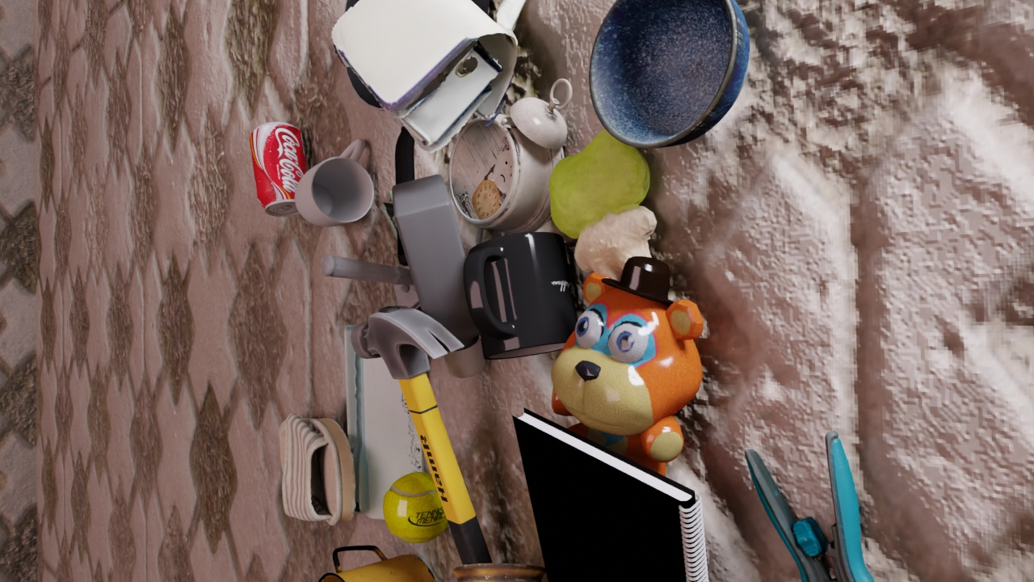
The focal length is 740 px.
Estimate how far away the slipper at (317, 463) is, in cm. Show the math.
Edge pixels: (325, 417), (330, 525)
True size parallel to the image plane: about 12.2 cm
Apparent size = sqrt((330 - 325)^2 + (525 - 417)^2) = 108 px
Depth = focal length * true size / apparent size = 740 * 12.2 / 108 = 83.6 cm
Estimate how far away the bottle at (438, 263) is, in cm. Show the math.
Edge pixels: (416, 179), (466, 377)
True size parallel to the image plane: about 17.7 cm
Apparent size = sqrt((466 - 416)^2 + (377 - 179)^2) = 204 px
Depth = focal length * true size / apparent size = 740 * 17.7 / 204 = 64.2 cm
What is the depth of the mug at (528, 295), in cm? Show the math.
Edge pixels: (520, 234), (520, 357)
True size parallel to the image plane: about 9.5 cm
Apparent size = 357 - 234 = 123 px
Depth = focal length * true size / apparent size = 740 * 9.5 / 123 = 57.2 cm
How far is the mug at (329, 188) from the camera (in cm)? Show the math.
Edge pixels: (354, 140), (354, 222)
True size parallel to the image plane: about 9.2 cm
Apparent size = 222 - 140 = 82 px
Depth = focal length * true size / apparent size = 740 * 9.2 / 82 = 83.0 cm
